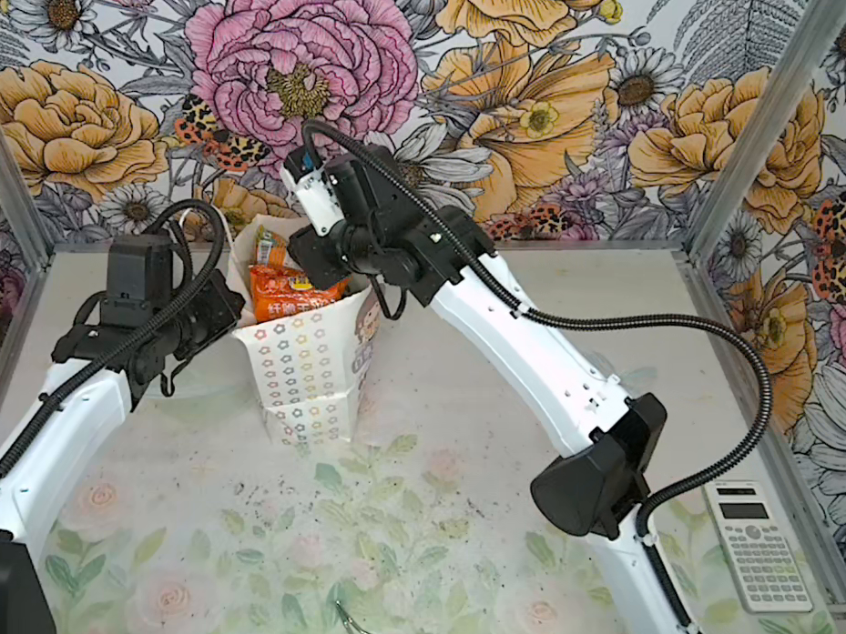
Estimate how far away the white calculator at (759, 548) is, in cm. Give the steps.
Real size: about 8.9 cm
Opposite edges: (727, 558), (791, 538)
Size in the image = sqrt((791 - 727)^2 + (558 - 538)^2) = 67 px
Focal length: about 690 px
Distance = focal length * real size / size in the image = 690 * 8.9 / 67 = 91.7 cm
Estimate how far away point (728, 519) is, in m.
0.903
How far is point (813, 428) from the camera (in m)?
0.992
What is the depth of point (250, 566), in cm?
87.7
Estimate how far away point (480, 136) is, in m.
1.102
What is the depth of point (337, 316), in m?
0.812
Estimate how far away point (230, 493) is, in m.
0.942
